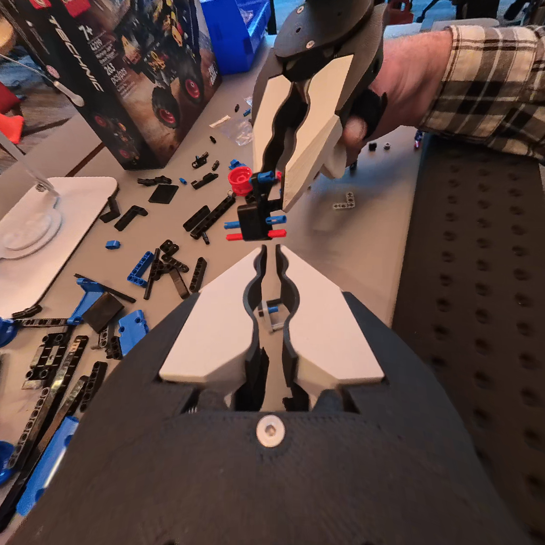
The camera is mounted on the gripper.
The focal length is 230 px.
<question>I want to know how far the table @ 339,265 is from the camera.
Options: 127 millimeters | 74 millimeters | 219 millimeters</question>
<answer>219 millimeters</answer>
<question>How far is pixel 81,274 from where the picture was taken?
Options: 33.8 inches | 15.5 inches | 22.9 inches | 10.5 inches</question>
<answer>10.5 inches</answer>
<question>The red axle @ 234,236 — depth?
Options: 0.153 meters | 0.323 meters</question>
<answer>0.153 meters</answer>
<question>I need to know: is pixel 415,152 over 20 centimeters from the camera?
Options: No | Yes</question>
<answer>Yes</answer>
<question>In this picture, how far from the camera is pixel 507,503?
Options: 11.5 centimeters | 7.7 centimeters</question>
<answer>11.5 centimeters</answer>
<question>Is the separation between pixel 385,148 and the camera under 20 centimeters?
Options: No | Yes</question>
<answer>No</answer>
